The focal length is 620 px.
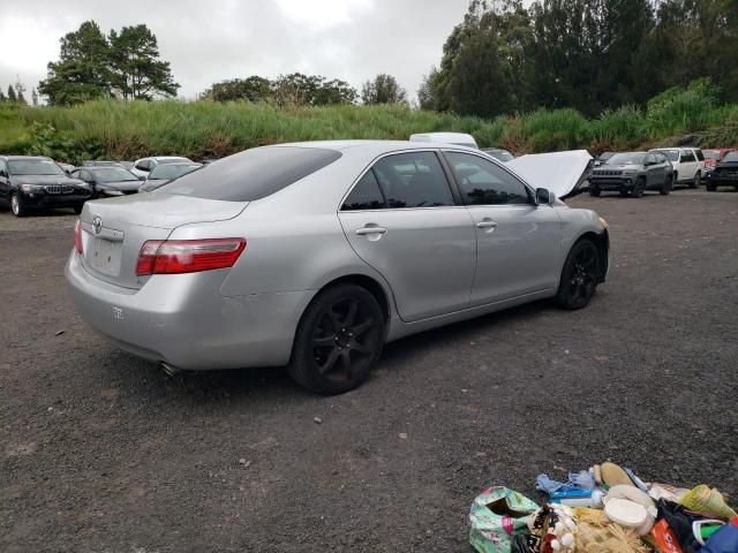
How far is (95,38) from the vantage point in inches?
2675

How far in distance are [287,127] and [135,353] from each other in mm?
28081

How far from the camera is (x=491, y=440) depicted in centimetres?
321

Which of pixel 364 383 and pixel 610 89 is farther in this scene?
pixel 610 89

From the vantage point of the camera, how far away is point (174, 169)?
1673 cm

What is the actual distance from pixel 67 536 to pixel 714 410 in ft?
11.1

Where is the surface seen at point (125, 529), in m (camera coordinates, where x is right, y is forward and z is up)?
(-0.99, 2.50, -1.03)

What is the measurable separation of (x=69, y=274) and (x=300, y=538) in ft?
8.06

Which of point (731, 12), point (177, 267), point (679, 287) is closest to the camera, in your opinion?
point (177, 267)

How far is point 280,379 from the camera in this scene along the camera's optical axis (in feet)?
13.2

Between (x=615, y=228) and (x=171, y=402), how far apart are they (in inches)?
412

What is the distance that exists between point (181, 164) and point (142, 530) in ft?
52.6

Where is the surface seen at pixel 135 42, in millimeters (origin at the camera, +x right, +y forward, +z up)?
(-26012, 68625, 26141)

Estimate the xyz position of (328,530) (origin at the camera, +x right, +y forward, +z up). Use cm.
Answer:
(-17, 250, -103)

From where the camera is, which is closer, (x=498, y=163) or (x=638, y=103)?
(x=498, y=163)

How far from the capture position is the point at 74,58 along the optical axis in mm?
68125

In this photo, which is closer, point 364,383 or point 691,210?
point 364,383

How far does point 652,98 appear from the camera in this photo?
130 feet

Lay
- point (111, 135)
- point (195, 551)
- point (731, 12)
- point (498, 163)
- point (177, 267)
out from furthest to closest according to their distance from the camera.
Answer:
point (731, 12), point (111, 135), point (498, 163), point (177, 267), point (195, 551)

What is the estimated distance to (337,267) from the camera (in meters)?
3.59

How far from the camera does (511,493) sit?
8.12 ft

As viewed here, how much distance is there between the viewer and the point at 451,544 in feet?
7.95

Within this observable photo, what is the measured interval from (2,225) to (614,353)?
44.2 feet
